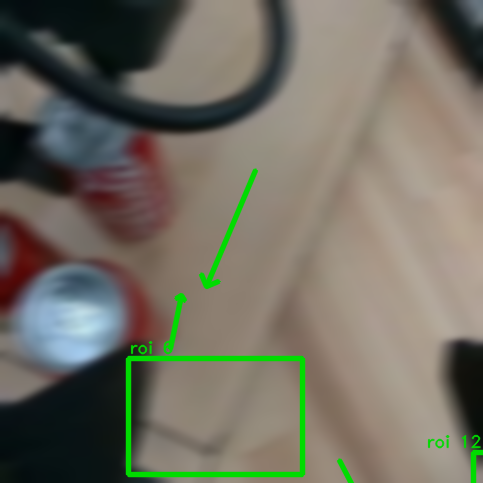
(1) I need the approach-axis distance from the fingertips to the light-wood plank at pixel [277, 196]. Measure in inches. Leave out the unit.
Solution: 11.2
